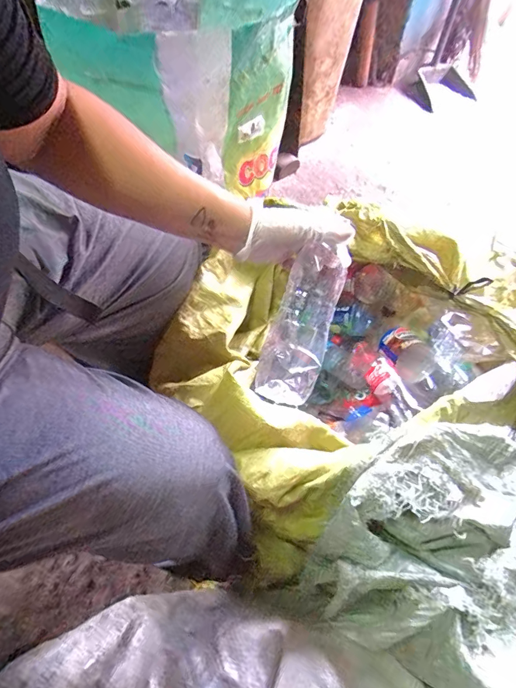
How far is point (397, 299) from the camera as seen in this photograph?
833 mm

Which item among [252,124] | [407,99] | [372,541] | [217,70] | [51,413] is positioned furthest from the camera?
[407,99]

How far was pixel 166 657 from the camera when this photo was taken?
567 millimetres

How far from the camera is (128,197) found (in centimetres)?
38.4

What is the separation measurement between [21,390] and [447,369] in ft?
1.923

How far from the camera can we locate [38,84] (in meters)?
0.300

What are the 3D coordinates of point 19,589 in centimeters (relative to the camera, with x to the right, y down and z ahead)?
(-42.1, 43.6, 73.5)

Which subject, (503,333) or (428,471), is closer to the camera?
(428,471)

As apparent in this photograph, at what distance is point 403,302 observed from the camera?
833 mm

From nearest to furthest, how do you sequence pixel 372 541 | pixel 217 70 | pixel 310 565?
pixel 372 541, pixel 217 70, pixel 310 565

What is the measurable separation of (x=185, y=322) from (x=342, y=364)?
0.321 metres

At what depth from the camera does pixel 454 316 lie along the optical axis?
66.1 cm

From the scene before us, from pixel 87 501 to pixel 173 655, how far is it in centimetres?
38.2

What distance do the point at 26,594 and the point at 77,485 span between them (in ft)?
1.910

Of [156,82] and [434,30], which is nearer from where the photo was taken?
[156,82]

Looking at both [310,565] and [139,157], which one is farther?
[310,565]

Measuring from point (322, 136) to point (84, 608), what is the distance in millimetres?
1542

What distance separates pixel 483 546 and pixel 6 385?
63.7 cm

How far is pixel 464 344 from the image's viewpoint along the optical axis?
2.139 ft

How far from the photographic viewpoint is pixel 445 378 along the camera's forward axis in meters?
0.645

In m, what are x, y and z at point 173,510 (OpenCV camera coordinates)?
(-0.075, 0.152, 0.370)

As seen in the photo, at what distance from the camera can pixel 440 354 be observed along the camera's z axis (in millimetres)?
668

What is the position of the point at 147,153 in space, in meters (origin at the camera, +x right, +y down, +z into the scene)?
(-0.100, -0.173, 0.380)
